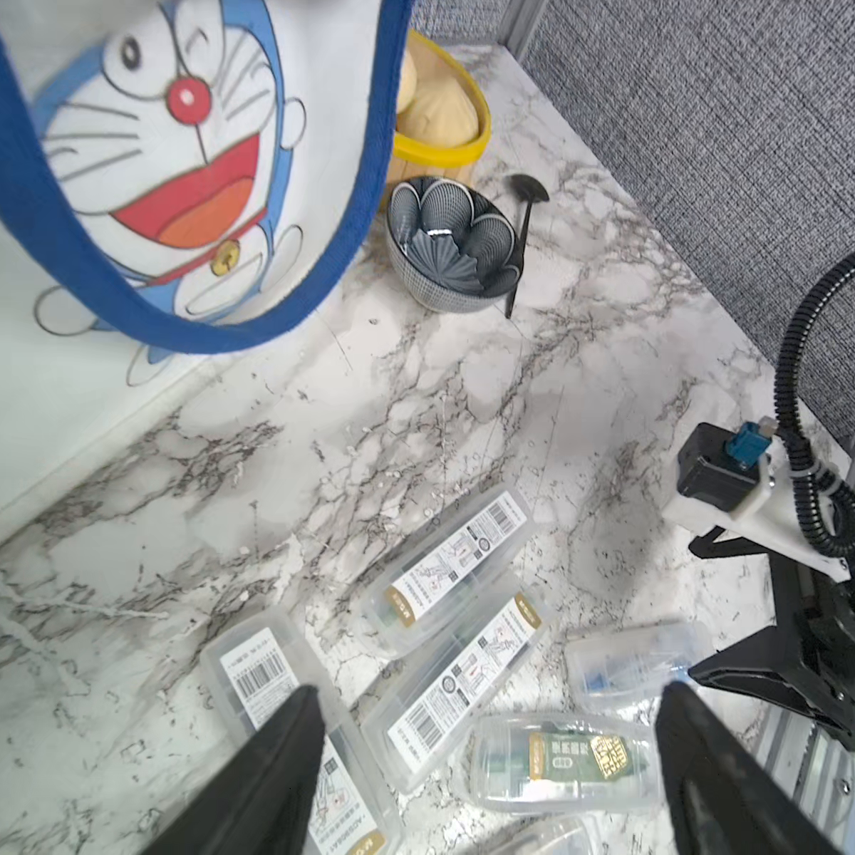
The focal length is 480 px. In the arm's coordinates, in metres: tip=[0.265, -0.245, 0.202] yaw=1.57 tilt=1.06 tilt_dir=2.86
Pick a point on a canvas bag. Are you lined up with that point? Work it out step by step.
Canvas bag: at (85, 185)
Spot straight below the gripper: (318, 720)
Gap right in the picture ≈ -0.122 m
Gap up in the picture ≈ 0.142 m
Picture right, in the arm's axes = (cos(yaw), sin(yaw)) = (cos(1.57), sin(1.57)) = (0.001, 1.000)
Picture up, in the arm's axes = (-sin(yaw), cos(yaw)) = (-1.000, 0.001)
Move = gap right × picture right + gap up × picture up = -0.122 × (0.001, 1.000) + 0.142 × (-1.000, 0.001) = (-0.142, -0.122) m
Goal = tip + move = (0.265, -0.245) + (-0.142, -0.122) = (0.123, -0.367) m
Length of the move = √((-0.142)² + (-0.122)²) = 0.187 m
Lined up (within 0.02 m)? 0.187 ≥ 0.02, so no
